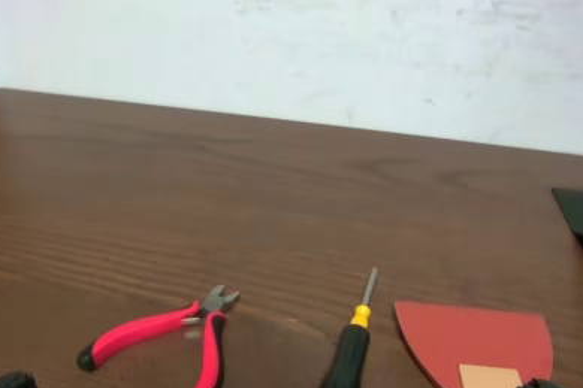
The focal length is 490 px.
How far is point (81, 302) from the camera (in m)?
0.339
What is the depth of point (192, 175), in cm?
49.6
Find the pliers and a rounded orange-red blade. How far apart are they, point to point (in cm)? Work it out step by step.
Pliers: at (148, 327), depth ≈ 30.9 cm
Rounded orange-red blade: at (453, 335), depth ≈ 30.6 cm
Offset in the image plane ≈ 19.3 cm
Depth offset = 30.9 - 30.6 = 0.3 cm
Total distance = √(offset in the image plane² + depth offset²) = √(19.3² + 0.3²) = 19.3 cm
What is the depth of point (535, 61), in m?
0.510
